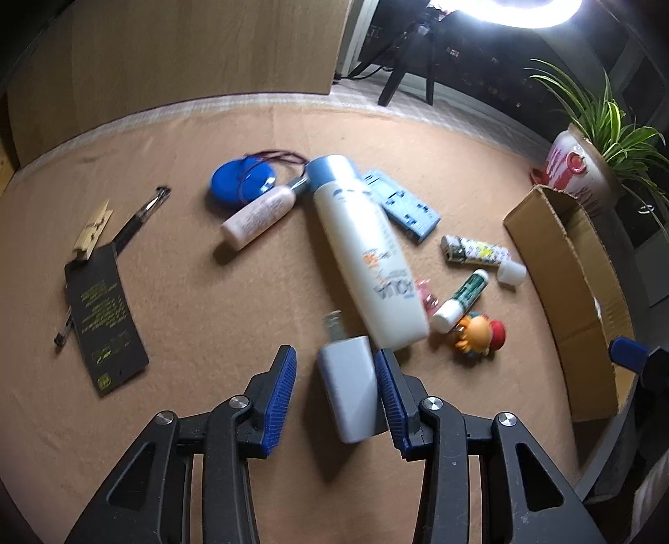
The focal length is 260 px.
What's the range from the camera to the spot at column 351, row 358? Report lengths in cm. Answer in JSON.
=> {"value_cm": 11.4}
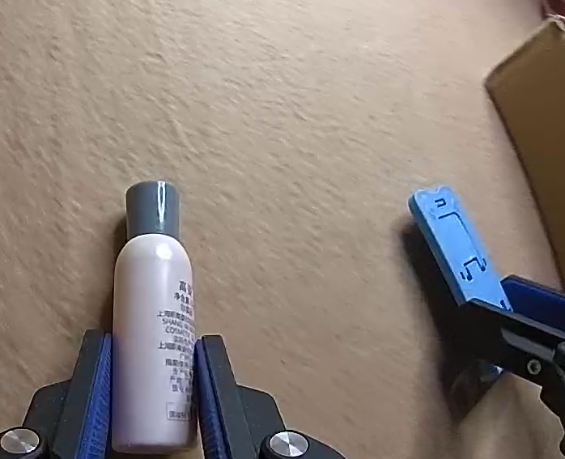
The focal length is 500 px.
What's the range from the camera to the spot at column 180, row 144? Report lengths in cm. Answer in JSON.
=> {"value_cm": 16.1}
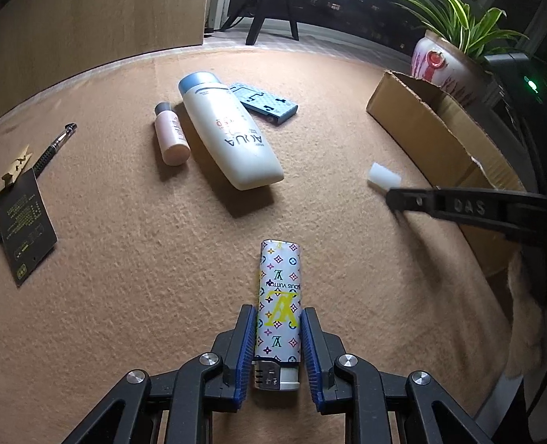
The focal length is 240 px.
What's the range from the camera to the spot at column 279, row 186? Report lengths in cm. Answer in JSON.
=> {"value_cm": 17.8}
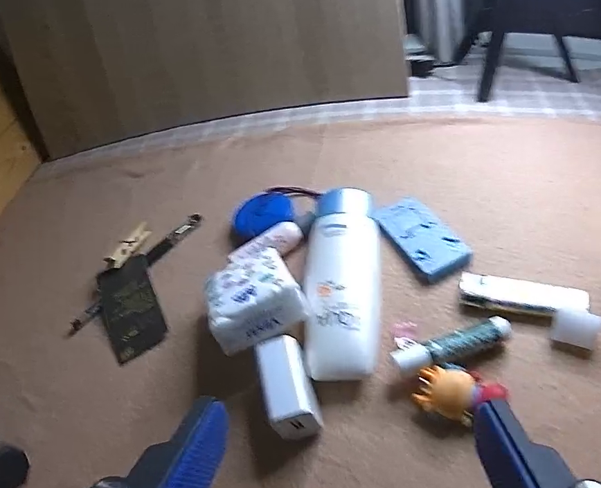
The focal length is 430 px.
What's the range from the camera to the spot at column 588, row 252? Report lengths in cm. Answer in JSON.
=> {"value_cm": 25.1}
